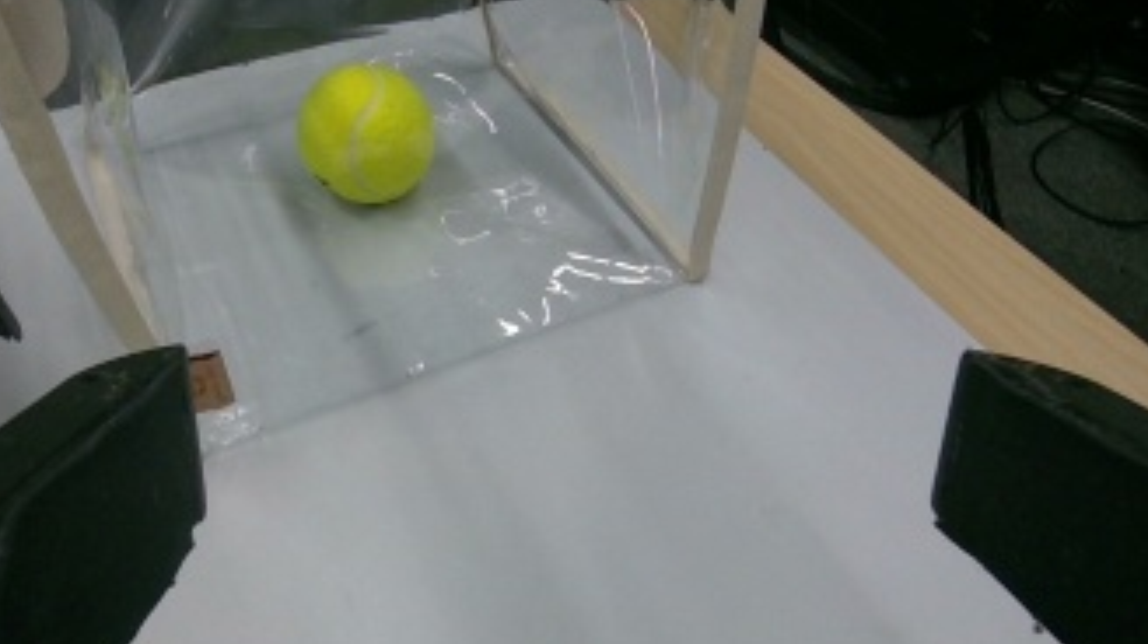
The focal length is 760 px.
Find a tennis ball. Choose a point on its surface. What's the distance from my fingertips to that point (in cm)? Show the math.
Where the fingertips would meet: pixel (562, 386), depth ≈ 11.2 cm
Tennis ball: pixel (365, 138), depth ≈ 34.8 cm
Ahead = object depth − fingertip depth = 34.8 − 11.2 = 23.6 cm
Right of the fingertips ≈ -7.1 cm
Down from the fingertips ≈ -9.6 cm
Straight-line distance = √(ahead² + right² + down²) = √(23.6² + (-7.1)² + (-9.6)²) = 26.4 cm
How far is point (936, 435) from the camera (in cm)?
31.6
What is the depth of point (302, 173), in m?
0.405
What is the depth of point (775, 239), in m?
0.384
